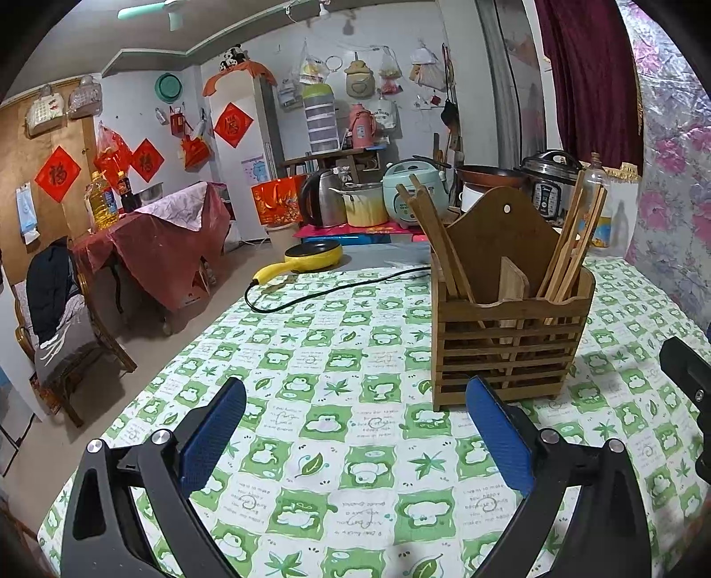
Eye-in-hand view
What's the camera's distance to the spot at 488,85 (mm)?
1442 mm
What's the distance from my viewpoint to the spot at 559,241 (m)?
0.204 m
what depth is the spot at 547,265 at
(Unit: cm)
21.8 cm
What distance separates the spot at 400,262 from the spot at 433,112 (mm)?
1988 mm
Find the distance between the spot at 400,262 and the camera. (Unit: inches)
25.5 in
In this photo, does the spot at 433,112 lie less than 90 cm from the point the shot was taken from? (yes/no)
No
